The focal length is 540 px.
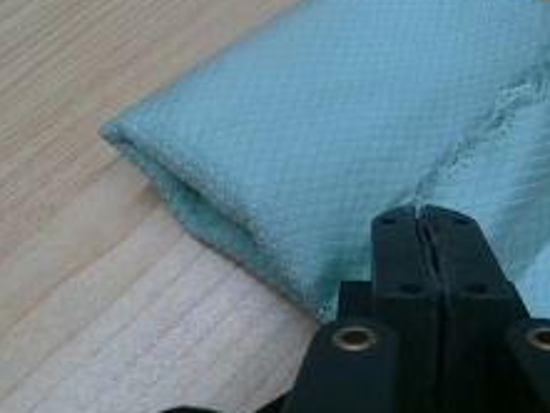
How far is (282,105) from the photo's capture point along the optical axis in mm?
125

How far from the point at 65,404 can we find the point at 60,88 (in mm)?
95

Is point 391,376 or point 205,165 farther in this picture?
point 205,165

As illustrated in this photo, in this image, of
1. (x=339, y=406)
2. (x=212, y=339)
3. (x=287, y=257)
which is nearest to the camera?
(x=339, y=406)

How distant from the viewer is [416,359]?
7.5 centimetres

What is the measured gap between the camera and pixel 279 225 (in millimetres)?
104

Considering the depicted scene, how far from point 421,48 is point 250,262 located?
0.076 metres

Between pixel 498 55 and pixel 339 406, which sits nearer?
pixel 339 406

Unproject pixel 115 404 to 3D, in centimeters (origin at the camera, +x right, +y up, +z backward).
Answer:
(-3.5, -4.5, -12.7)

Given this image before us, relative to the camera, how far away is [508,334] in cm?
6.7

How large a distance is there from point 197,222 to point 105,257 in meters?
0.025

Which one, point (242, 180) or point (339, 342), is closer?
point (339, 342)

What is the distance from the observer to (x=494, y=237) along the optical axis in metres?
0.108

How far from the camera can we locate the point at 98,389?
5.11 inches

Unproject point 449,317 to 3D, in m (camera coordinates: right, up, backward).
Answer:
(0.025, -0.016, -0.074)

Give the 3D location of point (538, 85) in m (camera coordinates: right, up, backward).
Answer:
(0.061, 0.028, -0.118)

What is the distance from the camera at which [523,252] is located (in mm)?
114

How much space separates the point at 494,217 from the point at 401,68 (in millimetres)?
53

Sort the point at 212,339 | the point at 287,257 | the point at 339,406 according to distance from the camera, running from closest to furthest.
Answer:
the point at 339,406
the point at 287,257
the point at 212,339

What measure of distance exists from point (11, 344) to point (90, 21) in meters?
0.107

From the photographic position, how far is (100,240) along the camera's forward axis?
149 mm

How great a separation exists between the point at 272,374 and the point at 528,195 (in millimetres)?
71

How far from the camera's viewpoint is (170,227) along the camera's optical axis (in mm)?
148
